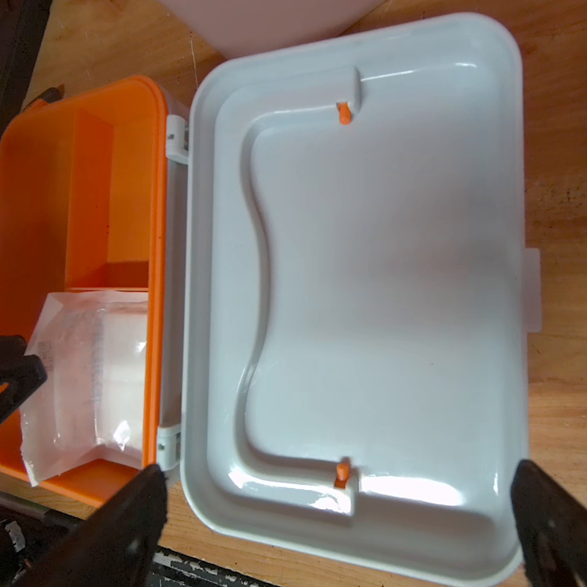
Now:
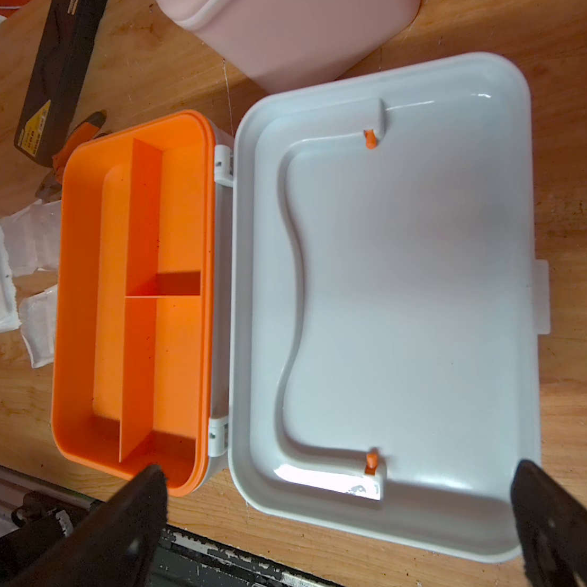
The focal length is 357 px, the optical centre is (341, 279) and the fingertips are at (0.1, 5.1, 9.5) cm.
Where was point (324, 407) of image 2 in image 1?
[291, 411]
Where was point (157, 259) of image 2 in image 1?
[106, 247]
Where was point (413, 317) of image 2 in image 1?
[390, 312]
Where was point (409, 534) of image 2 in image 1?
[382, 556]
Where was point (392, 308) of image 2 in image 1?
[367, 302]
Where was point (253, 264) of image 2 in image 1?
[211, 253]
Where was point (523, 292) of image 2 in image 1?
[510, 285]
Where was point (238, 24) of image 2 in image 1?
out of view
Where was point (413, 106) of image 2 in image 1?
[392, 77]
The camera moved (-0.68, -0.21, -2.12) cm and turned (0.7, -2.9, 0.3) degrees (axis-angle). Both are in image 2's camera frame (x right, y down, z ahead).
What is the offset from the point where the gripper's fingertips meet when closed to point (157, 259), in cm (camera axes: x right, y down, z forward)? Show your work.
In image 1: (106, 247)
Lens distortion: small
Corrected for the turn = (106, 247) rotated by (-0.7, 2.9, -0.3) degrees = (131, 253)
Parallax in x = 131 - 157 = -26 px
Pixels from centre = 131 - 341 = -210 px
Depth = (focal length * move right - pixels from centre * move ahead) / parallax = (357 * (-0.68) - (-210) * (-2.12)) / (-26) = (-242.76 - 445.2) / (-26) = -687.96 / (-26) = 26.5 cm
Right of the camera = (x - centre x) * depth / focal length = (157 - 341) * 26.5 / 357 = -13.7 cm
Down from the camera = (y - centre y) * depth / focal length = (259 - 279) * 26.5 / 357 = -1.5 cm
From the fingertips = (right, down, depth) - fingertips = (-13.7, -1.5, 26.5) - (0.1, 5.1, 9.5) = (-13.8, -6.6, 17.0) cm
Between the fingers? no
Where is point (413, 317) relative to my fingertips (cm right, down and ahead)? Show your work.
In image 1: (390, 312)
Lens distortion: small
Corrected for the turn = (390, 312) rotated by (-0.7, 2.9, -0.3) degrees = (409, 316)
Parallax in x = 409 - 413 = -4 px, too small to triangulate
Depth: about 19.5 cm
Right of the camera: about 3.9 cm
Down from the camera: about 1.9 cm
From the fingertips = (right, down, depth) - fingertips = (3.9, 1.9, 19.5) - (0.1, 5.1, 9.5) = (3.8, -3.2, 10.0) cm
Between the fingers? no
